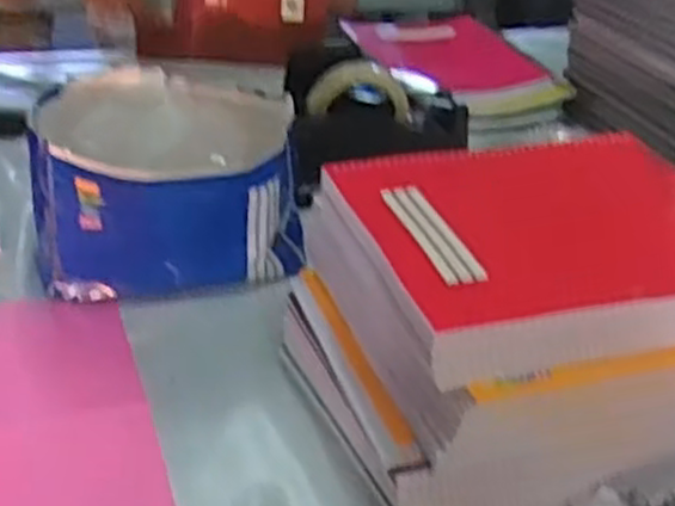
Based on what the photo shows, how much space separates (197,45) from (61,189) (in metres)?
0.50

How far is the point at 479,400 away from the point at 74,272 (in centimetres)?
35.1

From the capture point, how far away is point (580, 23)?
105.4 cm

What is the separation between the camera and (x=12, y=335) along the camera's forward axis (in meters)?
0.68

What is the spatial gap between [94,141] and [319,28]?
42.4cm

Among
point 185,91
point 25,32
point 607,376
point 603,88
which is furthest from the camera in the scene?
point 25,32

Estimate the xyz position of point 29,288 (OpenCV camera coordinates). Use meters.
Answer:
(-0.249, 0.028, 0.746)

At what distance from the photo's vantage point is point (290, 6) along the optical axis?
3.709ft

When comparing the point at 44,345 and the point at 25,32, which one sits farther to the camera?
the point at 25,32

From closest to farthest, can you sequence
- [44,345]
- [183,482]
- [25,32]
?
[183,482] → [44,345] → [25,32]

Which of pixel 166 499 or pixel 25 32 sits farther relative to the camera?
pixel 25 32

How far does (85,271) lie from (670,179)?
1.424 ft

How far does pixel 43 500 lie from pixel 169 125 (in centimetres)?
38.7

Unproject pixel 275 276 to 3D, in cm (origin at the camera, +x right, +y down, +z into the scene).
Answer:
(-5.1, 1.9, 75.3)

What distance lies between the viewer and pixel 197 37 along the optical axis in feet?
3.68

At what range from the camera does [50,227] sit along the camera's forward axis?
2.289ft

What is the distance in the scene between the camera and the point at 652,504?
0.58 m

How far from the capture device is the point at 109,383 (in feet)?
2.15

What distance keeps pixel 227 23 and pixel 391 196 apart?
608 millimetres

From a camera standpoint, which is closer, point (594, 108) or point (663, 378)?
point (663, 378)

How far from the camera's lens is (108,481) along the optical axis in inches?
23.48

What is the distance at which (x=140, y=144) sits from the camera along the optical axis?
841mm

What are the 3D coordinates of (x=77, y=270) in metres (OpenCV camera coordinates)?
(-0.199, 0.013, 0.707)
